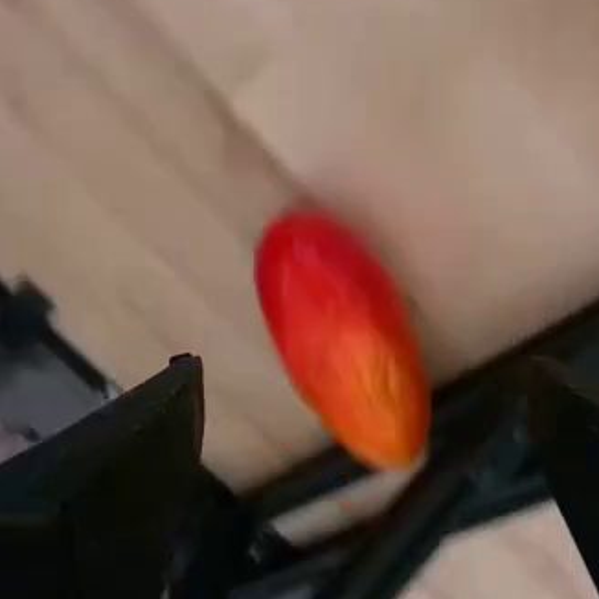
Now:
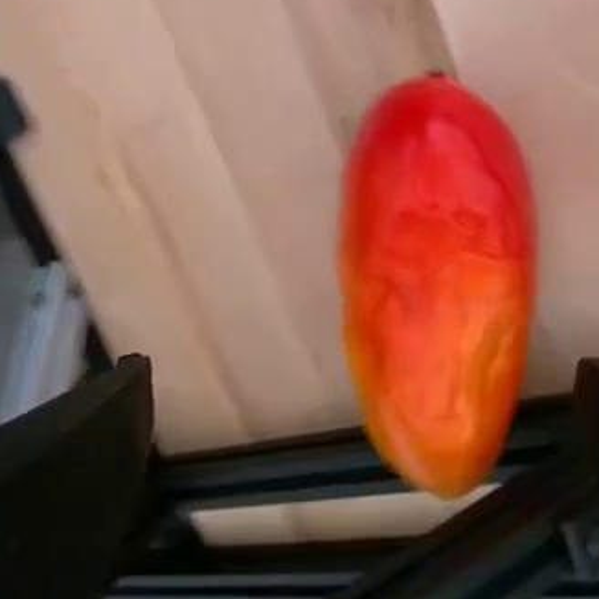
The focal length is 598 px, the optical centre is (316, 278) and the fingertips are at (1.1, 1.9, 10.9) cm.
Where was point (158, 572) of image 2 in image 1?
[259, 577]
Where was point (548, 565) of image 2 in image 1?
[465, 495]
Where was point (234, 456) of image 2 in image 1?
[282, 481]
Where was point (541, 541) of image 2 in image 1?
[455, 481]
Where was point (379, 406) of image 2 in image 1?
[337, 429]
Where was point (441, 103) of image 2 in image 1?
[295, 233]
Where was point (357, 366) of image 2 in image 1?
[315, 411]
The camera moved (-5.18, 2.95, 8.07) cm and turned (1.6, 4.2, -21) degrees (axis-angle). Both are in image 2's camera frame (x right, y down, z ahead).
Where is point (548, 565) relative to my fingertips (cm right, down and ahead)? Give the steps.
In image 1: (465, 495)
Lens distortion: small
Without the rotation = (465, 495) rotated by (-1.6, -4.2, 21) degrees = (331, 543)
Disparity in x = 331 - 548 = -217 px
Pixels from centre = 331 - 316 = 15 px
Depth = (focal length * move right - pixels from centre * move ahead) / disparity = (598 * (-5.18) - 15 * 8.07) / (-217) = (-3097.64 - 121.05) / (-217) = -3218.69 / (-217) = 14.8 cm
Right of the camera = (x - centre x) * depth / focal length = (548 - 316) * 14.8 / 598 = 5.7 cm
Down from the camera = (y - centre y) * depth / focal length = (565 - 278) * 14.8 / 598 = 7.1 cm
Offset = (right, down, depth) - fingertips = (5.7, 7.1, 14.8) - (1.1, 1.9, 10.9) = (4.6, 5.2, 3.9) cm
Between the fingers? no
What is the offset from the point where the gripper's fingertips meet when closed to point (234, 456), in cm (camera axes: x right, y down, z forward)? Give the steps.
In image 1: (282, 481)
Lens distortion: small
Without the rotation = (282, 481) rotated by (-1.6, -4.2, 21) degrees = (163, 468)
Disparity in x = 163 - 234 = -71 px
Pixels from centre = 163 - 316 = -153 px
Depth = (focal length * move right - pixels from centre * move ahead) / disparity = (598 * (-5.18) - (-153) * 8.07) / (-71) = (-3097.64 - (-1234.71)) / (-71) = -1862.93 / (-71) = 26.2 cm
Right of the camera = (x - centre x) * depth / focal length = (234 - 316) * 26.2 / 598 = -3.6 cm
Down from the camera = (y - centre y) * depth / focal length = (456 - 278) * 26.2 / 598 = 7.8 cm
Offset = (right, down, depth) - fingertips = (-3.6, 7.8, 26.2) - (1.1, 1.9, 10.9) = (-4.7, 5.9, 15.3) cm
Between the fingers? no
